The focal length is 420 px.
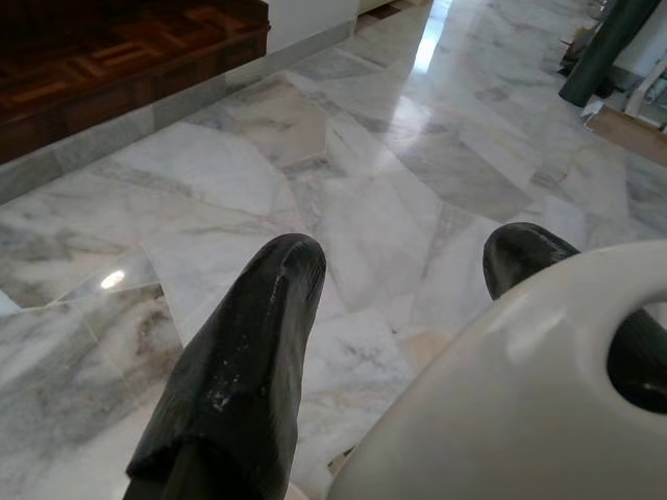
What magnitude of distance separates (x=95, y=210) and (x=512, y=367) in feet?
3.749

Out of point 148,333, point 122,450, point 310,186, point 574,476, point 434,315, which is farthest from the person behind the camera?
point 310,186

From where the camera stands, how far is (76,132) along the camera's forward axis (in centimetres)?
104.3

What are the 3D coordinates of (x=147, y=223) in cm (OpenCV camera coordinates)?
(-46.2, -5.6, 103.1)

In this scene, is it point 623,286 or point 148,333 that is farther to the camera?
point 148,333

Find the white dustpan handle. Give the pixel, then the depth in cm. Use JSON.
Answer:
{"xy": [499, 407], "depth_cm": 6.7}

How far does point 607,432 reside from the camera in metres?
0.063

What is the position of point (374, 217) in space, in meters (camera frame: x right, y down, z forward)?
(0.117, -0.083, 1.206)

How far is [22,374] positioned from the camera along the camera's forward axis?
77.1 cm

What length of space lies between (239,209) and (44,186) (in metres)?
0.481

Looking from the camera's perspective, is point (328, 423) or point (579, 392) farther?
point (328, 423)

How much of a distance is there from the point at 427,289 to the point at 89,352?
2.547ft

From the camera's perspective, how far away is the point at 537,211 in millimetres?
1374

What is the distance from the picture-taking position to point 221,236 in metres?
1.048

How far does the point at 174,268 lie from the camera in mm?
967

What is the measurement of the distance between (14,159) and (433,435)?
3.869 feet

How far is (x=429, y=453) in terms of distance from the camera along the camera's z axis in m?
0.070

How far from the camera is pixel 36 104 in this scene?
947 millimetres
